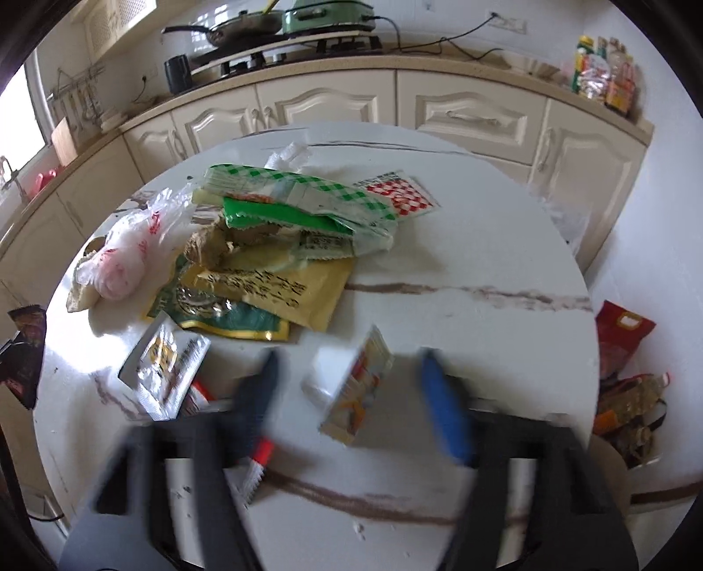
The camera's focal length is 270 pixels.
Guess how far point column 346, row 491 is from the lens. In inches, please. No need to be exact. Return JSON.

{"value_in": 4}

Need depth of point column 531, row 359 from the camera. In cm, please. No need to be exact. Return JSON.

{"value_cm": 12}

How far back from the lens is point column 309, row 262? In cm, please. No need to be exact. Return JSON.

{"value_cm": 16}

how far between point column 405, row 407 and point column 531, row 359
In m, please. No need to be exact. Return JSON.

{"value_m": 0.07}

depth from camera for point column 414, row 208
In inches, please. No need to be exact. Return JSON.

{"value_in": 8}

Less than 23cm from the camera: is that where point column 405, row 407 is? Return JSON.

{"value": true}

